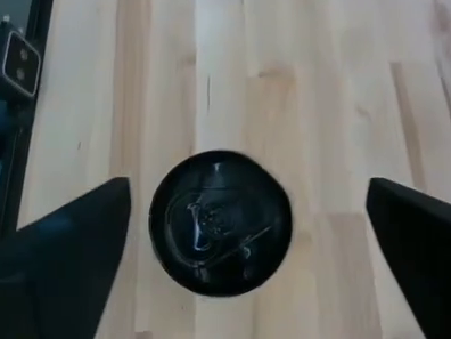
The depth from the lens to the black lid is 14.2cm.
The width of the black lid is 5.4cm.
